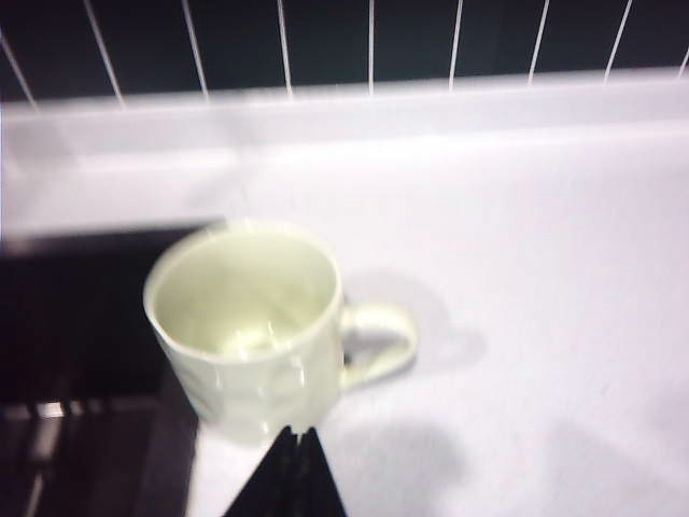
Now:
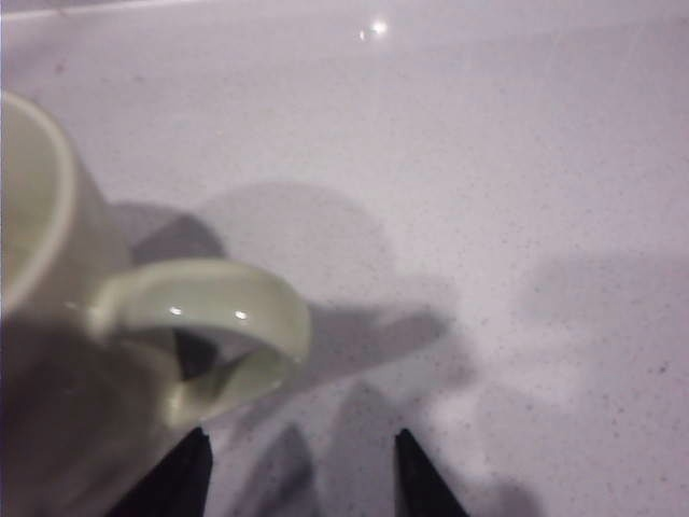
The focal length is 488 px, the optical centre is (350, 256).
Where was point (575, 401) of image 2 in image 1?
[551, 399]
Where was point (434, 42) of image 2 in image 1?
[476, 187]
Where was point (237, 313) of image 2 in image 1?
[399, 319]
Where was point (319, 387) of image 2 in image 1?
[409, 381]
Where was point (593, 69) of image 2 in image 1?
[581, 210]
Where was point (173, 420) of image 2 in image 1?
[345, 381]
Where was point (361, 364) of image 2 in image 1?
[432, 371]
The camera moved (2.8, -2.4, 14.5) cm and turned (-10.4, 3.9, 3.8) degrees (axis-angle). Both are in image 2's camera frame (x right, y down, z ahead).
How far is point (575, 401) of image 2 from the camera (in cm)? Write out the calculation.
Match in image 1: (551, 399)
Lens distortion: small
Without the rotation = (551, 399) rotated by (10.4, -3.9, -3.8) degrees = (513, 293)
Parallax in y = 293 - 401 = -108 px
Pixels from centre = 293 - 256 = 37 px
Depth = (focal length * move down - pixels from centre * move ahead) / parallax = (488 * (-2.4) - 37 * 14.5) / (-108) = (-1171.2 - 536.5) / (-108) = -1707.7 / (-108) = 15.8 cm
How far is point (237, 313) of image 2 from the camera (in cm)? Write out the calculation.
Match in image 1: (399, 319)
Lens distortion: small
Without the rotation = (399, 319) rotated by (10.4, -3.9, -3.8) degrees = (366, 228)
Parallax in x = 366 - 237 = 129 px
Pixels from centre = 366 - 350 = 16 px
Depth = (focal length * move right - pixels from centre * move ahead) / parallax = (488 * 2.8 - 16 * 14.5) / 129 = (1366.4 - 232) / 129 = 1134.4 / 129 = 8.8 cm
